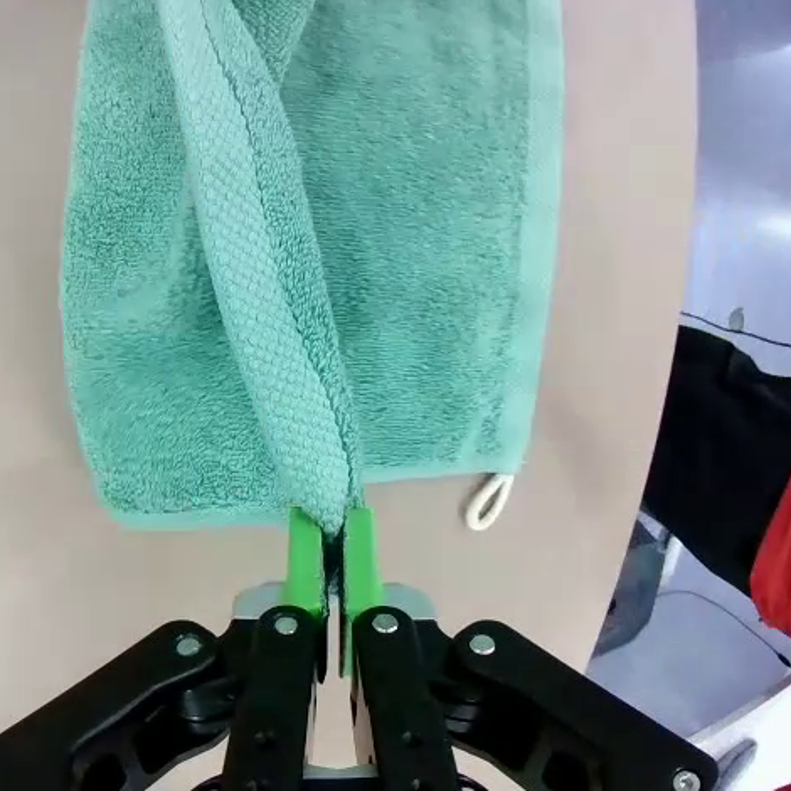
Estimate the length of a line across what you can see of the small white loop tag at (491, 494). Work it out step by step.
True span ≈ 2.9 cm
Edges: (474, 529), (501, 475)
Span in the image = √((501 − 474)² + (529 − 475)²) = 60 px
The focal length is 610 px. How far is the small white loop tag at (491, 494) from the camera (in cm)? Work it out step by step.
Depth = focal length × true span ÷ span in the image = 610 × 2.9 ÷ 60 = 29.5 cm
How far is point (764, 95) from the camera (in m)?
1.282
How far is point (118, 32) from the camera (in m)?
0.173
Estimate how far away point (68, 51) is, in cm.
18.1
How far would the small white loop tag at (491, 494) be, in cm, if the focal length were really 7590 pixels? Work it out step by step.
Depth = focal length × true span ÷ span in the image = 7590 × 2.9 ÷ 60 = 366.9 cm
